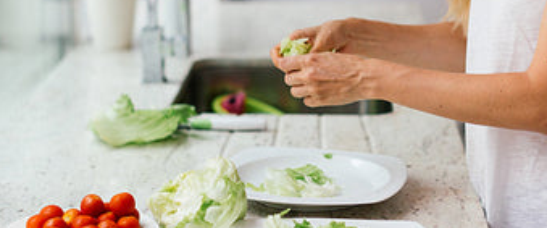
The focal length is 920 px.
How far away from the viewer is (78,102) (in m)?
1.94

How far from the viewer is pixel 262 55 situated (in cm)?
242

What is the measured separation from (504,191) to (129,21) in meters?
1.49

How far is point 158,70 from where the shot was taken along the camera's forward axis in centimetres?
210

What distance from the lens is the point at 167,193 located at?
116 centimetres

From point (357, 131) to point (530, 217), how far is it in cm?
58

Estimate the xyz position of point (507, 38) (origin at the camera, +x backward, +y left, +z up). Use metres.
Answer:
(-1.18, -0.30, 0.10)

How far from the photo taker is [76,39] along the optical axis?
260 cm

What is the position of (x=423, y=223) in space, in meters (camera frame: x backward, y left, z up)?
(-1.22, -0.20, -0.15)

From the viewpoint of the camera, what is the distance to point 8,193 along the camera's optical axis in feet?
4.43

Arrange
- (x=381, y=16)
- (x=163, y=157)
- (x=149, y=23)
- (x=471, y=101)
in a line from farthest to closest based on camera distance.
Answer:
(x=381, y=16)
(x=149, y=23)
(x=163, y=157)
(x=471, y=101)

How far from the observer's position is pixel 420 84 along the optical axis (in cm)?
113

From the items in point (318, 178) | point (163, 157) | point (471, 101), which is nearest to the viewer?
point (471, 101)

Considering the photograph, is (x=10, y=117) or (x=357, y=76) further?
(x=10, y=117)

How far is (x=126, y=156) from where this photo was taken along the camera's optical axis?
157 centimetres

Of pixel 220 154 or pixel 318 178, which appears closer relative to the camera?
pixel 318 178

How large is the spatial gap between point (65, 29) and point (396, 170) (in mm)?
1367

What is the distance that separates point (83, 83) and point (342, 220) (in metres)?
1.16

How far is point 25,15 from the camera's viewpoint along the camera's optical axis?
209 centimetres

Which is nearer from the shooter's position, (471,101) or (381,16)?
(471,101)

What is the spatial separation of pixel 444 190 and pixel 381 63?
29 cm

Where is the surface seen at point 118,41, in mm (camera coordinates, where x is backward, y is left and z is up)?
(-2489, 417, 196)

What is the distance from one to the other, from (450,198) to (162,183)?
1.44 feet
